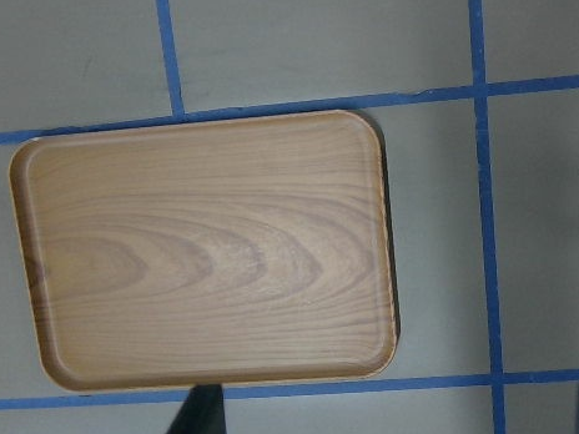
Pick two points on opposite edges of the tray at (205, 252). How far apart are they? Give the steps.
Physical size ≈ 31.3 cm
Edges: (26, 270), (388, 240)
Size in the image = √((388 - 26)² + (270 - 240)²) = 363 px
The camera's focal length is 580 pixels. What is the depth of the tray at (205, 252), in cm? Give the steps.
Depth = focal length × physical size / size in the image = 580 × 31.3 / 363 = 50.0 cm
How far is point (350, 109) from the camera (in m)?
0.462
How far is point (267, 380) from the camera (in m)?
0.500
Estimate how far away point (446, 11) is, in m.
0.446
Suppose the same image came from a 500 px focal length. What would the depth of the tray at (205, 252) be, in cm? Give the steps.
Depth = focal length × physical size / size in the image = 500 × 31.3 / 363 = 43.1 cm
